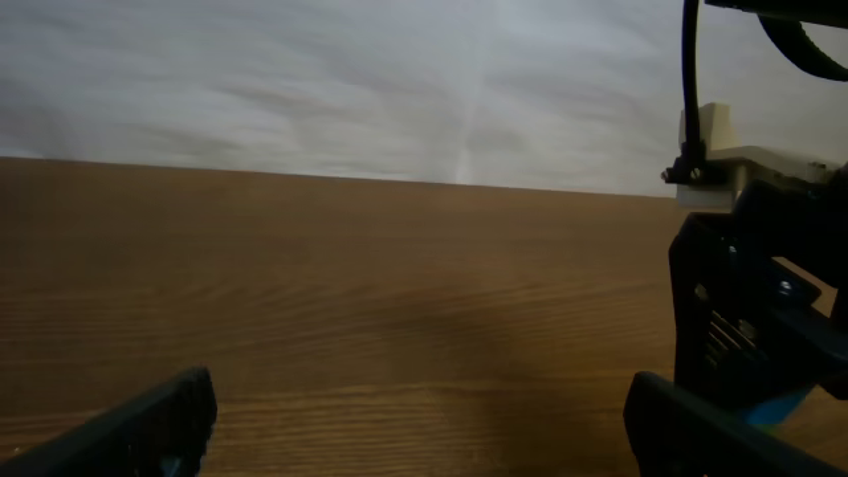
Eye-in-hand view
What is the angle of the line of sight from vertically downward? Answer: 61 degrees
